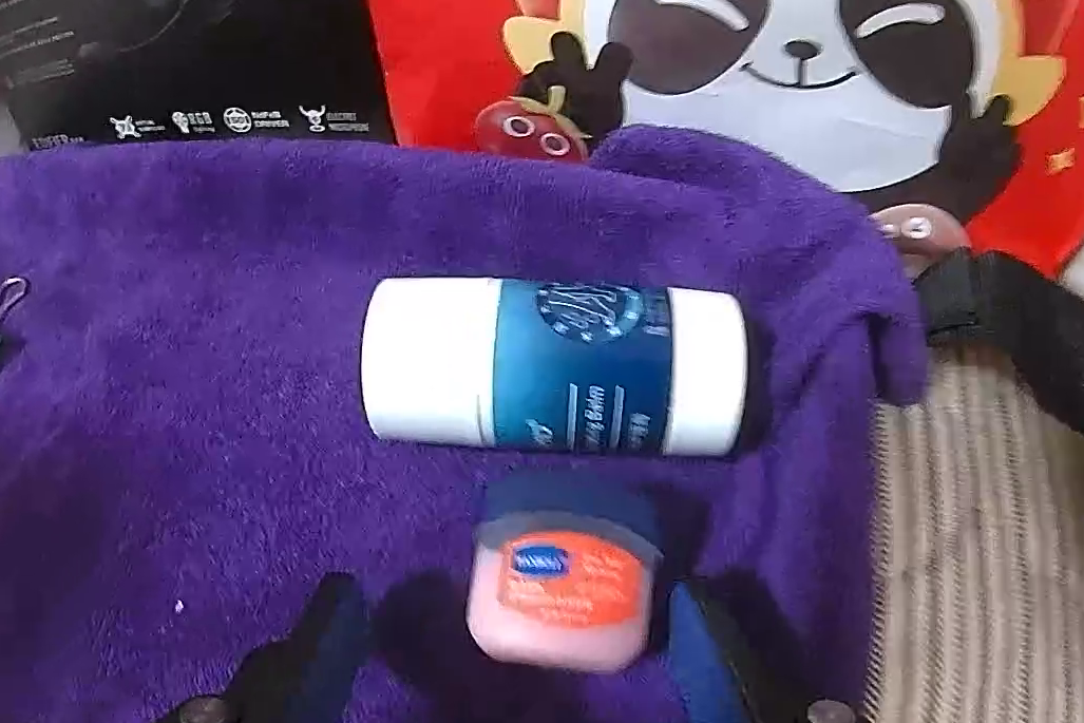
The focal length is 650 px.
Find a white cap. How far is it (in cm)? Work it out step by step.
Pixel: (425, 364)
Endpoints: (424, 441), (433, 277)
Size in the image = √((433 - 424)² + (441 - 277)²) = 164 px
Actual size ≈ 3.4 cm
Depth = focal length · actual size / size in the image = 650 · 3.4 / 164 = 13.5 cm
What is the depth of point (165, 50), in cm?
18.4
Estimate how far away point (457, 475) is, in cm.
14.6
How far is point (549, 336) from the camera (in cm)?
12.3
